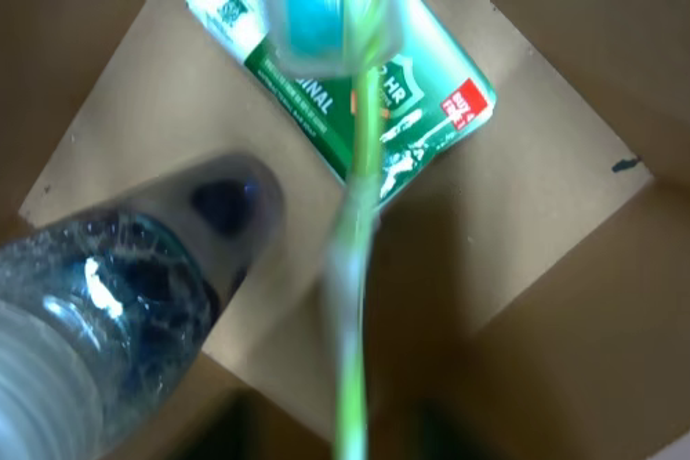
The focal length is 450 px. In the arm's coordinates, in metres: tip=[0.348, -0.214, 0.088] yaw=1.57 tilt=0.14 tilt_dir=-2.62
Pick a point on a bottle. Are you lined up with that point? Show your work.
Bottle: at (48, 339)
Spot straight below the gripper: (350, 256)
Offset right in the picture ≈ -0.047 m
Offset up in the picture ≈ 0.023 m, after correcting for the viewing angle (in raw pixels, the point is below the landing spot)
Picture right, in the arm's axes = (cos(yaw), sin(yaw)) = (cos(1.57), sin(1.57)) = (0.001, 1.000)
Picture up, in the arm's axes = (-sin(yaw), cos(yaw)) = (-1.000, 0.001)
Move = offset right · picture right + offset up · picture up = -0.047 · (0.001, 1.000) + 0.023 · (-1.000, 0.001) = (-0.023, -0.047) m
Target = tip + move = (0.348, -0.214) + (-0.023, -0.047) = (0.325, -0.261) m
Length of the move = √((-0.023)² + (-0.047)²) = 0.052 m
Lined up (within 0.02 m)? 0.052 ≥ 0.02, so no
